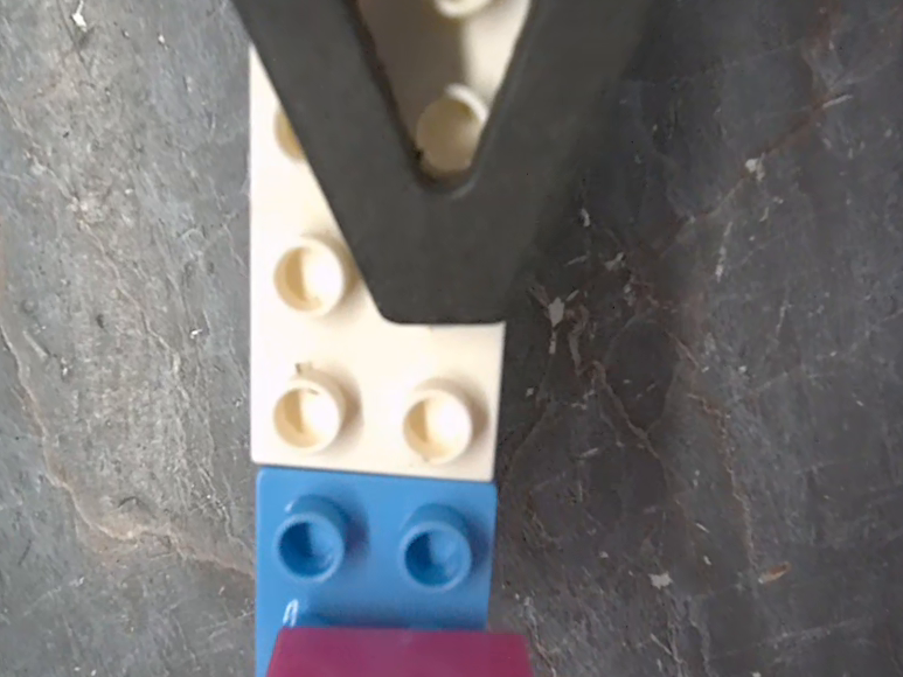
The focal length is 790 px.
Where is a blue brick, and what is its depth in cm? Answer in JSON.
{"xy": [375, 550], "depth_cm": 9.6}
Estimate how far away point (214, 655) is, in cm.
19.5
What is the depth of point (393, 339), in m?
0.092
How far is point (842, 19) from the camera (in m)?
0.156
